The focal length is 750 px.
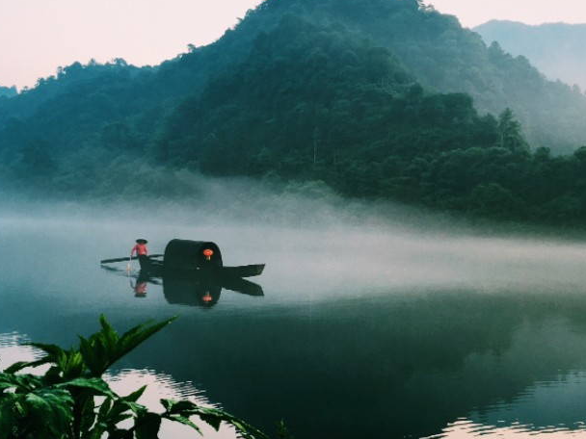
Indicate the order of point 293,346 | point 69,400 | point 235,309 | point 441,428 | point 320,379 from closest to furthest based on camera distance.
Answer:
point 69,400
point 441,428
point 320,379
point 293,346
point 235,309

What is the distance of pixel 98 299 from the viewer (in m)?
48.5

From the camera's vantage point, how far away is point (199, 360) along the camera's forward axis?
100.0 feet

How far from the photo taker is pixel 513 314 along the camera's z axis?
45199 millimetres

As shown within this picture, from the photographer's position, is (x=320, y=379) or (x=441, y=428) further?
(x=320, y=379)

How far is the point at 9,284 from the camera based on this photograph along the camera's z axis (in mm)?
57837

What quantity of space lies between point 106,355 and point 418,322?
130ft

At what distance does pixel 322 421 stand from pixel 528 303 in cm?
3154

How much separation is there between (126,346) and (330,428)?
19524 mm

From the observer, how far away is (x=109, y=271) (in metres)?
64.0

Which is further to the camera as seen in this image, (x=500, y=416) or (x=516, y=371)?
(x=516, y=371)

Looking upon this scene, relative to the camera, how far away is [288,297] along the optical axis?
48.4 metres

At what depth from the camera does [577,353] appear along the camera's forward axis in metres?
33.8

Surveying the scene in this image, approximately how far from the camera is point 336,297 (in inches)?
1947

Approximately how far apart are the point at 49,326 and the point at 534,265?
51.3 m

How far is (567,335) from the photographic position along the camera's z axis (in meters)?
38.6

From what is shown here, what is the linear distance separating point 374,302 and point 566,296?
51.5 feet

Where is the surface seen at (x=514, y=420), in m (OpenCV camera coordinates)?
(6.94, 6.30, 23.34)

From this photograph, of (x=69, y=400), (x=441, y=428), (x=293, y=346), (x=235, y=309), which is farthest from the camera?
(x=235, y=309)

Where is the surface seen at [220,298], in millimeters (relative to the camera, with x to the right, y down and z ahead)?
(-4575, 5021, 47333)

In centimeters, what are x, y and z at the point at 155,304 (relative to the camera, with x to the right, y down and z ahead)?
(-824, 513, 4525)

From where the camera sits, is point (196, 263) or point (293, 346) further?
point (196, 263)

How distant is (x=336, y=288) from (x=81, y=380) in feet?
173
